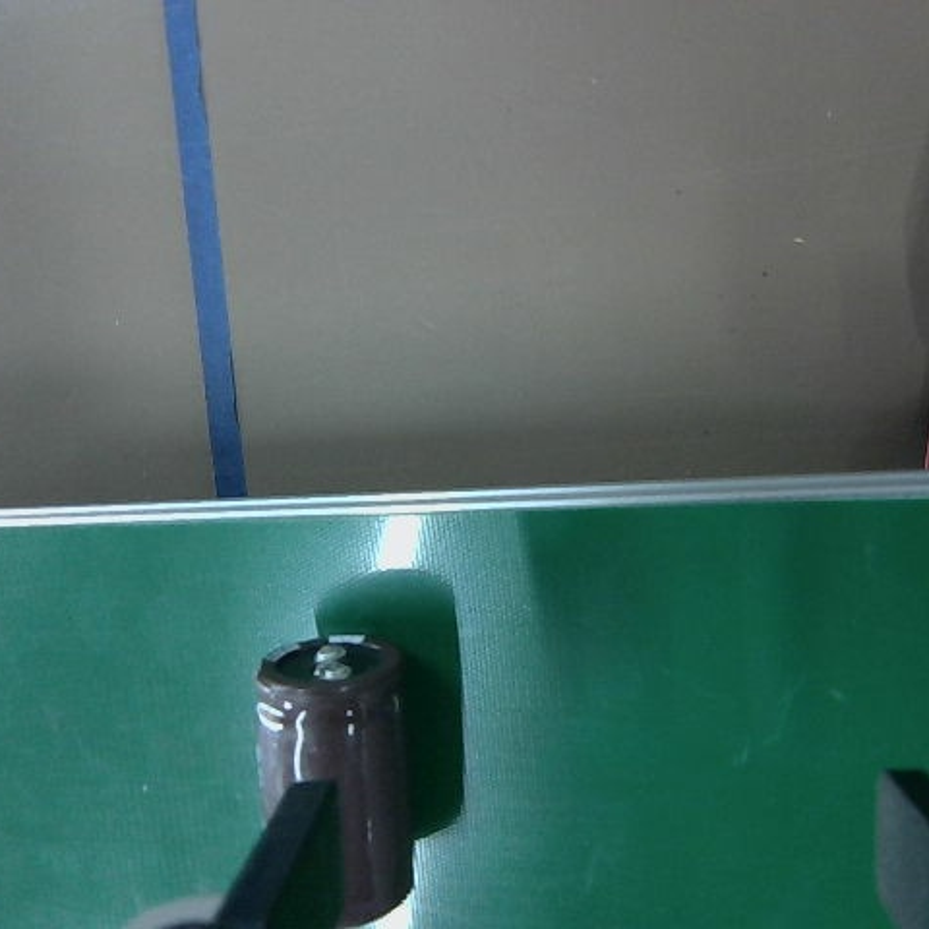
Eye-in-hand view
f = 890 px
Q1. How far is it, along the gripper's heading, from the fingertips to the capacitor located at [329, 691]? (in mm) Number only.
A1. 24

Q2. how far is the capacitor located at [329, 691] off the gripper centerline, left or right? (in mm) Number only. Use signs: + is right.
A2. -54

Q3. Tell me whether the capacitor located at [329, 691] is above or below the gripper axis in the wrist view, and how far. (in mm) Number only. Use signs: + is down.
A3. -11

